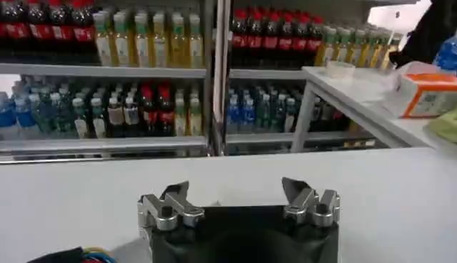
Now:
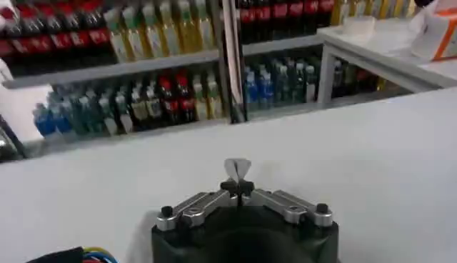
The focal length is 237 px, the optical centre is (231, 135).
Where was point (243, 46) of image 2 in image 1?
[231, 69]
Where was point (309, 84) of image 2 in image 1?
[289, 116]
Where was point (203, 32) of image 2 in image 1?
[193, 49]
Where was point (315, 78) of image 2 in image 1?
[294, 110]
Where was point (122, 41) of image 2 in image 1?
[108, 44]
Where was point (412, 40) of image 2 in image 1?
[385, 94]
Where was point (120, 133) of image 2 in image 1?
[90, 136]
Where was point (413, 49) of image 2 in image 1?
[385, 103]
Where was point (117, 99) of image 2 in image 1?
[93, 101]
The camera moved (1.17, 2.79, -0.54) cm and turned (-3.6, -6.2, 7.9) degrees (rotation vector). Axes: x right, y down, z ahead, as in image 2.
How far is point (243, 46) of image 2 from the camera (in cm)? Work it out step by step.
Match in image 1: (231, 69)
Lens distortion: small
With the camera's turn undone = (231, 69) rotated by (3.6, 6.2, -7.9) degrees = (247, 51)
Shift in y = 51 - 46 = 5 px, too small to triangulate
Estimated depth ≈ 101.2 cm
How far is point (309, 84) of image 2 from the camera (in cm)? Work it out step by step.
Match in image 1: (289, 116)
Lens distortion: small
With the camera's turn undone = (289, 116) rotated by (3.6, 6.2, -7.9) degrees = (313, 90)
Shift in y = 90 - 84 = 6 px, too small to triangulate
Estimated depth ≈ 117.7 cm
